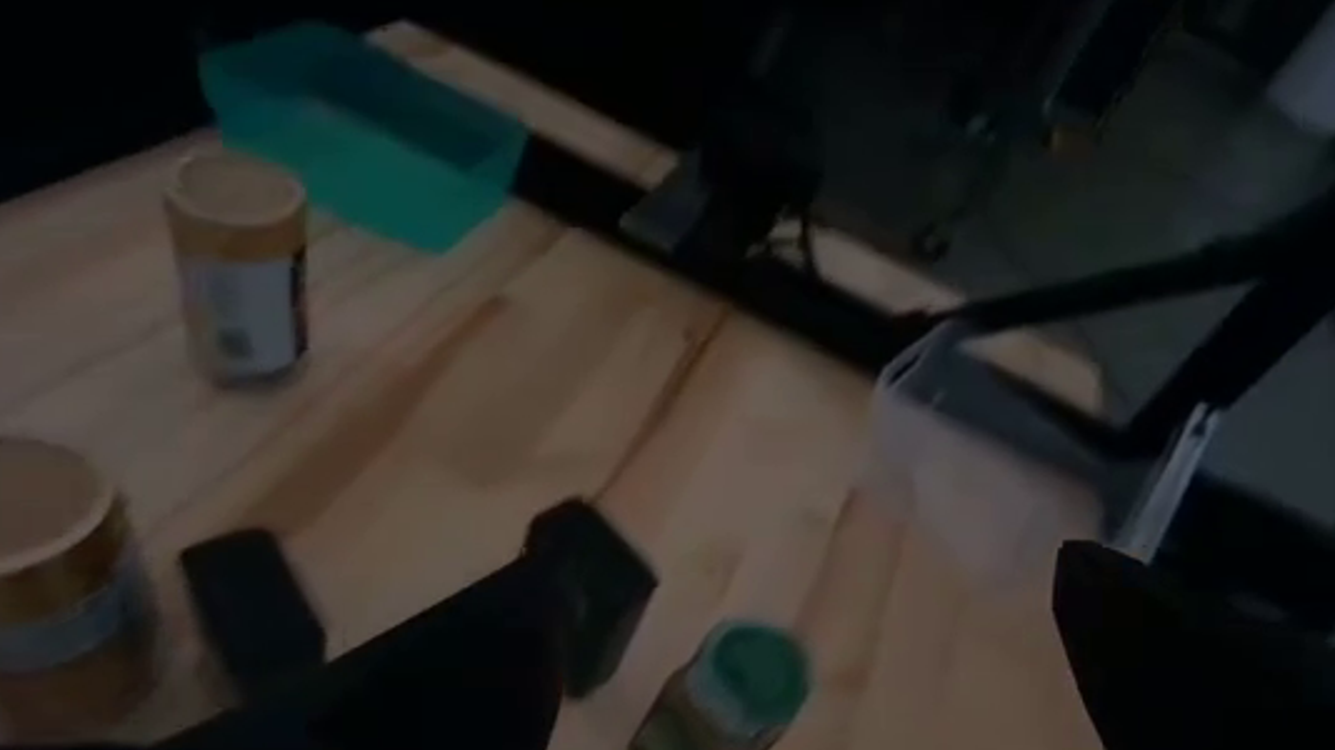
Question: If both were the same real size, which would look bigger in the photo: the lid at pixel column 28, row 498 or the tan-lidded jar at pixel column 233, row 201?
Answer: The lid

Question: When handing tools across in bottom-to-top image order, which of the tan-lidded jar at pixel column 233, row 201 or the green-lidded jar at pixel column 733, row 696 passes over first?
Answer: The green-lidded jar

